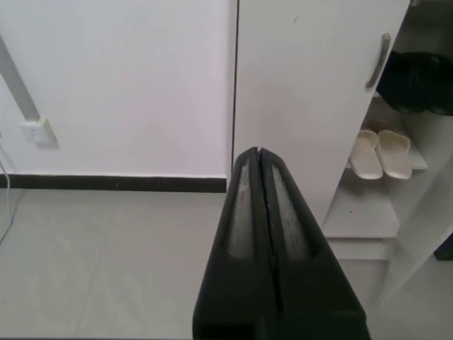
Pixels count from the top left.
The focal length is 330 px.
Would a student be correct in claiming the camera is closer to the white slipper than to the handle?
no
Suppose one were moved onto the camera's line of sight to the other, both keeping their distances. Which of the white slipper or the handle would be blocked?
the white slipper
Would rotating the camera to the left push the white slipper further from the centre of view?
yes
